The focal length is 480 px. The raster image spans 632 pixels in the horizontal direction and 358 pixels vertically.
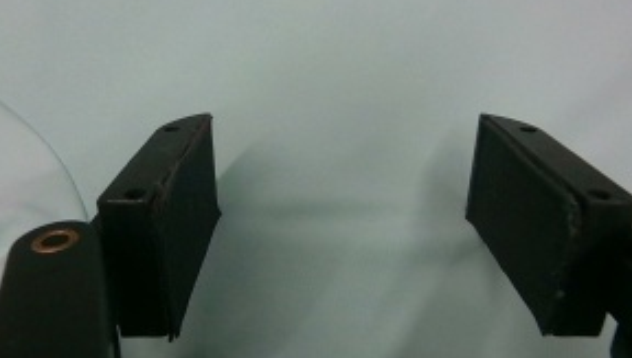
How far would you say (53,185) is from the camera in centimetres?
11.0

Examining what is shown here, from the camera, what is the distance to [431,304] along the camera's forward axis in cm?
10.1

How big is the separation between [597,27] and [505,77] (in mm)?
35

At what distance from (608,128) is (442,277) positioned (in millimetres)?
60

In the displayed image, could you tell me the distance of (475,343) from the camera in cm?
9.8

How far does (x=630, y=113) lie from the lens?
0.12 meters

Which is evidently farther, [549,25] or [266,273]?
[549,25]

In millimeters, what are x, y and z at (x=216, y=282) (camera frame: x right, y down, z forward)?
(-21, 22, 102)

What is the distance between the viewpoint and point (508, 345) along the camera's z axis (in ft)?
0.32

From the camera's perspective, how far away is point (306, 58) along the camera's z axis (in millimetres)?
126

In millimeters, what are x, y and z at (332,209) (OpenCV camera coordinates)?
(4, 7, 109)

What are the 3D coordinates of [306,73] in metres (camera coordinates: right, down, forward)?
(-0.003, -0.028, 0.124)

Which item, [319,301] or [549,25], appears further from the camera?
[549,25]

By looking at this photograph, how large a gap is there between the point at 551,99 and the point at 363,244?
0.06 meters

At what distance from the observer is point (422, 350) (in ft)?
0.32

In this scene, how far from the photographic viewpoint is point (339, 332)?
0.10 m

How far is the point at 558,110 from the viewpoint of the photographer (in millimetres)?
121

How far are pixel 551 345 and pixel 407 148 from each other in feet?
0.17

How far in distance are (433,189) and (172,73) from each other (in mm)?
73

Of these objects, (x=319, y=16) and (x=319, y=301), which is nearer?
(x=319, y=301)
